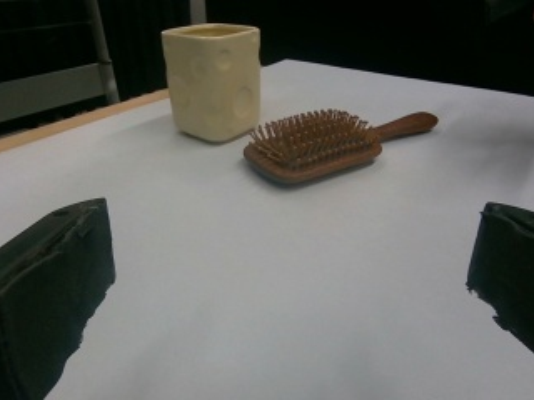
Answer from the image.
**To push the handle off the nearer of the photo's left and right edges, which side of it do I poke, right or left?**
left

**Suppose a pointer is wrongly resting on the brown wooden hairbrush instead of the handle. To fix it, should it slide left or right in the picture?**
right

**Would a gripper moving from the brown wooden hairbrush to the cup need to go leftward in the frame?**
yes

